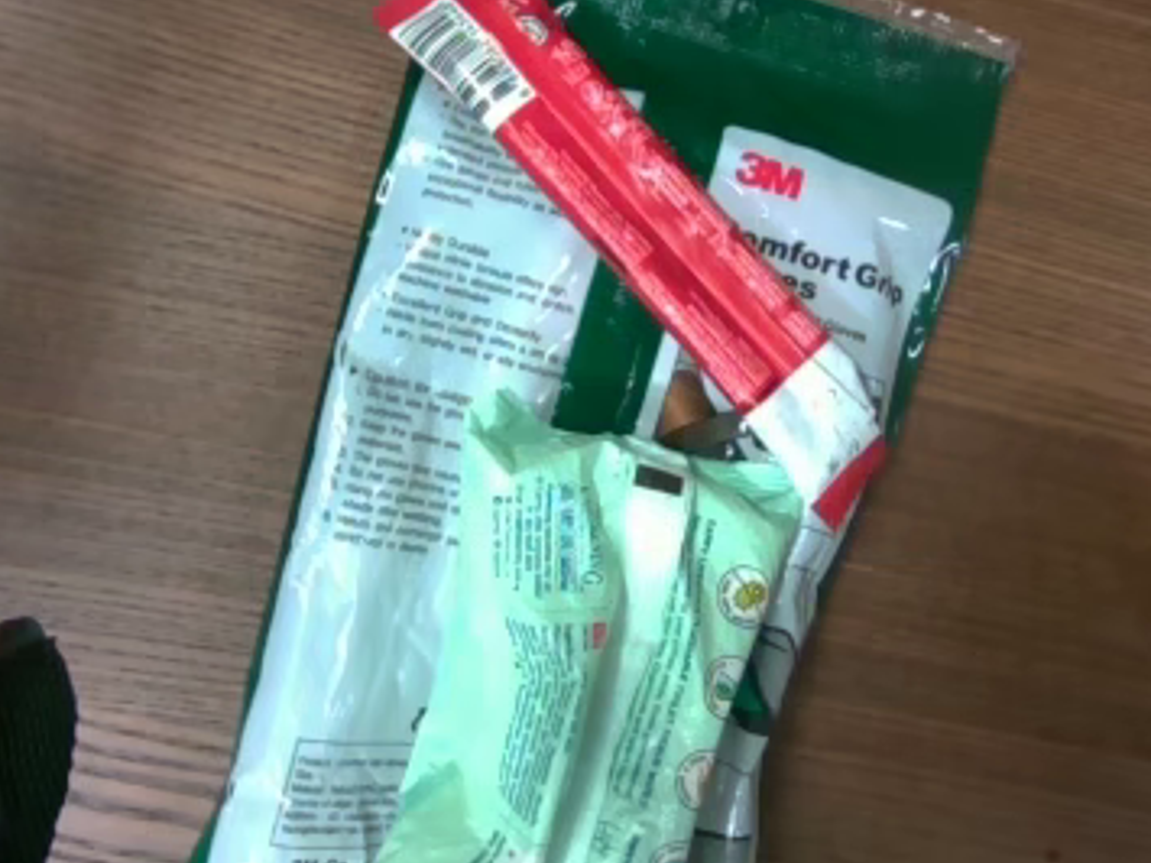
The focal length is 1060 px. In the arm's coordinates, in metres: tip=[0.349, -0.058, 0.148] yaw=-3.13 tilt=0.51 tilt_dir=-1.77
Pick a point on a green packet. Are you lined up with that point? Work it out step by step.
Green packet: at (624, 536)
Spot straight below the gripper: (594, 494)
Offset right in the image ≈ 0.006 m
Offset up in the image ≈ -0.009 m
Image right, in the arm's axes = (cos(yaw), sin(yaw)) = (cos(-3.13), sin(-3.13)) = (-1.000, -0.012)
Image up, in the arm's axes = (-sin(yaw), cos(yaw)) = (0.012, -1.000)
Move = offset right · image right + offset up · image up = 0.006 · (-1.000, -0.012) + (-0.009) · (0.012, -1.000) = (-0.006, 0.009) m
New position = tip + move = (0.349, -0.058) + (-0.006, 0.009) = (0.343, -0.049) m
Distance to move = √((-0.006)² + 0.009²) = 0.011 m
Lined up (within 0.02 m)? 0.011 < 0.02, so yes
